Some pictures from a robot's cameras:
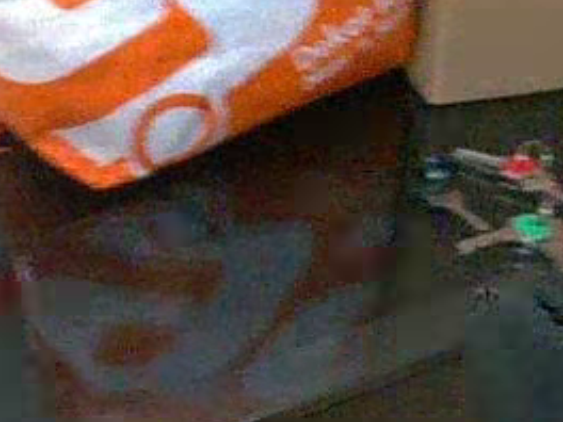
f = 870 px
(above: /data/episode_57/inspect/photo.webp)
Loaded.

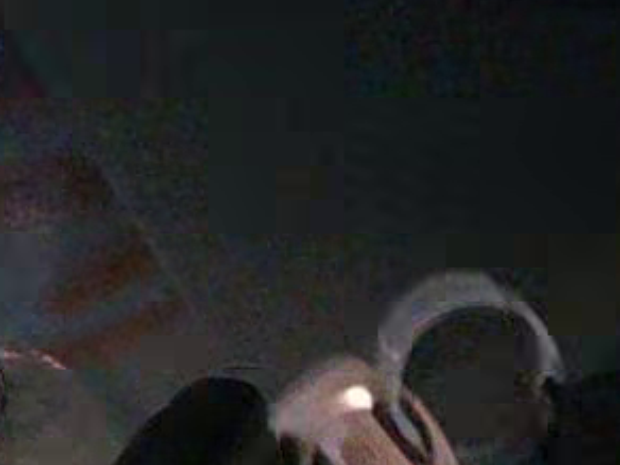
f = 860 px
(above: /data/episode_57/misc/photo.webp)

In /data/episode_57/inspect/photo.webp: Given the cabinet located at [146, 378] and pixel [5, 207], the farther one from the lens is pixel [5, 207].
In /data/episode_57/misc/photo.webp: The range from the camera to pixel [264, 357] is 12.8 cm.
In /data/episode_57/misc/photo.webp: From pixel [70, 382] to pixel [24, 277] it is 2.0 cm.
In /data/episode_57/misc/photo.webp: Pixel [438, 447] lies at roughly 9.7 cm from the camera.
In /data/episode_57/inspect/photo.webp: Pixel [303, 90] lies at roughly 55.4 cm from the camera.
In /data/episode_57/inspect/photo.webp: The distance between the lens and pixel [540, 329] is 8.9 cm.
